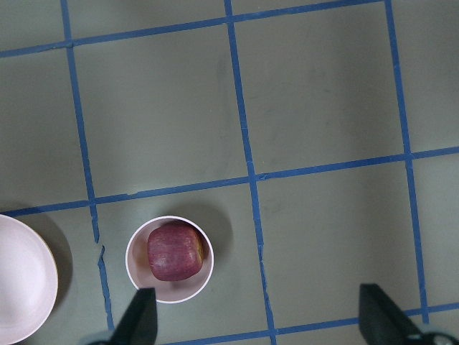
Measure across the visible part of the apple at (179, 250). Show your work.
Actual size ≈ 7.3 cm
Edges: (147, 252), (203, 249)
Size in the image = sqrt((203 - 147)^2 + (252 - 249)^2) = 56 px
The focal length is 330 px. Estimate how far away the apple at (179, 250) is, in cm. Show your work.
Depth = focal length * actual size / size in the image = 330 * 7.3 / 56 = 43.0 cm
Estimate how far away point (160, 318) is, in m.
0.513
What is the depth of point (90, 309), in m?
0.510
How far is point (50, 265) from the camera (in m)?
0.491
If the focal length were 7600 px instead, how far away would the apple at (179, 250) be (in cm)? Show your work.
Depth = focal length * actual size / size in the image = 7600 * 7.3 / 56 = 990.7 cm
